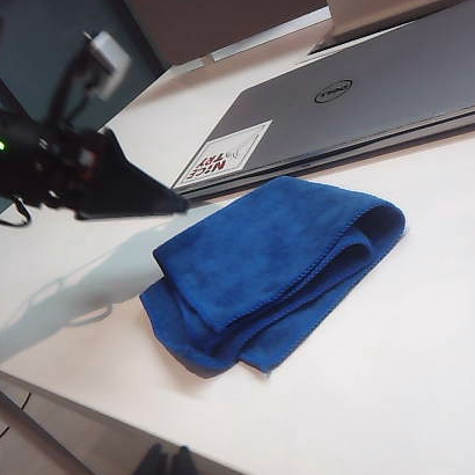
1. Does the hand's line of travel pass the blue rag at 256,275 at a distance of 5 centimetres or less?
No
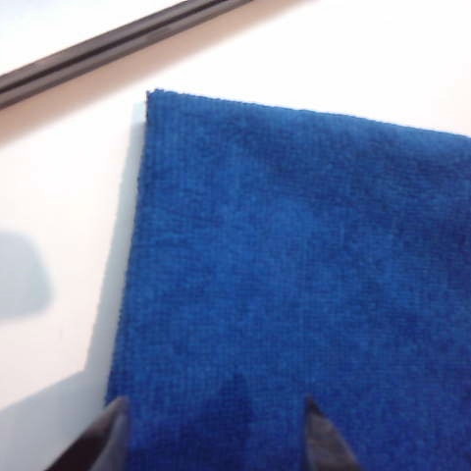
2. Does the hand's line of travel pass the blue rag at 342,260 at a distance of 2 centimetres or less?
No
